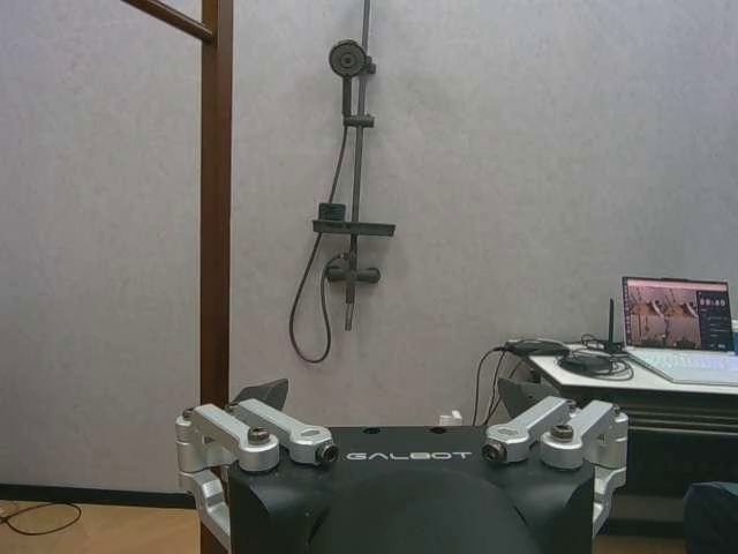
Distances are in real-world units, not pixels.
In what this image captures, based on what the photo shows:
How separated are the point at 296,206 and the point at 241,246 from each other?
24.9cm

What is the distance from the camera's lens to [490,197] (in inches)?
64.32

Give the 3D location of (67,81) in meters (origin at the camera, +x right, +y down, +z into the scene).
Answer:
(-1.090, -0.727, 1.612)

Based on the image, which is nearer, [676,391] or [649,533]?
[676,391]

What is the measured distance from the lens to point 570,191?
1.627 metres

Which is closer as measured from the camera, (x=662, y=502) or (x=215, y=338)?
(x=215, y=338)

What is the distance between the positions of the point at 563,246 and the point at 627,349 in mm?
422

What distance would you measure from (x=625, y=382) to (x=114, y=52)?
1.960 meters

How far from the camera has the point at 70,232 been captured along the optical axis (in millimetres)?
1666

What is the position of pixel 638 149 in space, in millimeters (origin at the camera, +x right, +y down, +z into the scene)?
(953, -480, 1609)

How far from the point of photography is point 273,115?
1614 millimetres

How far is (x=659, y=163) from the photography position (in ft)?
5.289

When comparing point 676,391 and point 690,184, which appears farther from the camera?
point 690,184

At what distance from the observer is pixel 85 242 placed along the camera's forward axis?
166.9cm

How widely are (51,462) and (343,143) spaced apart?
166.1cm

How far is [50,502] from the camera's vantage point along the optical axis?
5.735 feet

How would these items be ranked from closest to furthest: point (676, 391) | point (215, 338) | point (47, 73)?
point (215, 338), point (676, 391), point (47, 73)

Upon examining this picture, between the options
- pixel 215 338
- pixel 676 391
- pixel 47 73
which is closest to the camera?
pixel 215 338

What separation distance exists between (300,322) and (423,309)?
458mm

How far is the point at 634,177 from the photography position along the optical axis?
63.73 inches

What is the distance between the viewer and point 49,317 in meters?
1.699

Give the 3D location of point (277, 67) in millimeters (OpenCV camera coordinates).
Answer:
(-332, -765, 1597)

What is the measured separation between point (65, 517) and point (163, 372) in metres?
0.637
